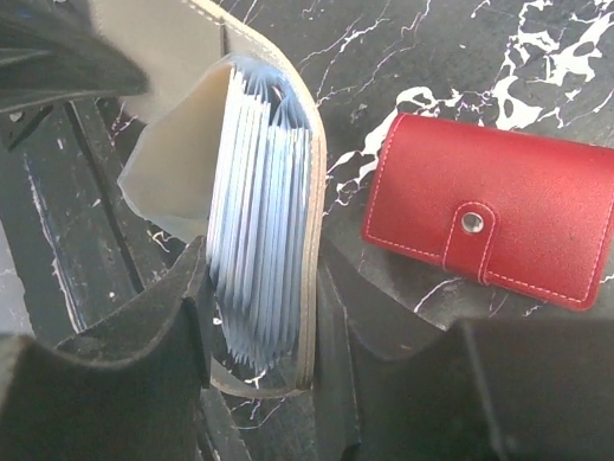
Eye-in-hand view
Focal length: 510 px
Measured across, the red leather wallet at pixel (495, 200) comes to 0.07 m.
The estimated length of the red leather wallet at pixel (495, 200) is 0.10 m.
The camera is separated from the red leather wallet at pixel (495, 200) by 0.23 m.
